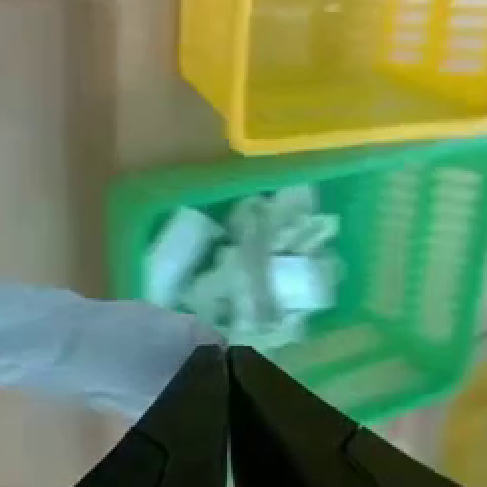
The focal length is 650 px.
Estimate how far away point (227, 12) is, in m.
0.17
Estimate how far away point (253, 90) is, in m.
0.23
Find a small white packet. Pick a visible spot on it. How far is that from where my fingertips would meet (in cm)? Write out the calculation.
Where the fingertips would meet: at (240, 382), depth ≈ 10.9 cm
Small white packet: at (36, 340), depth ≈ 11.2 cm
Ahead = object depth - fingertip depth = 11.2 - 10.9 = 0.3 cm
Right of the fingertips ≈ -3.5 cm
Down from the fingertips ≈ -0.7 cm
Straight-line distance = sqrt(ahead^2 + right^2 + down^2) = sqrt(0.3^2 + (-3.5)^2 + (-0.7)^2) = 3.6 cm
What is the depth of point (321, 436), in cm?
7.3
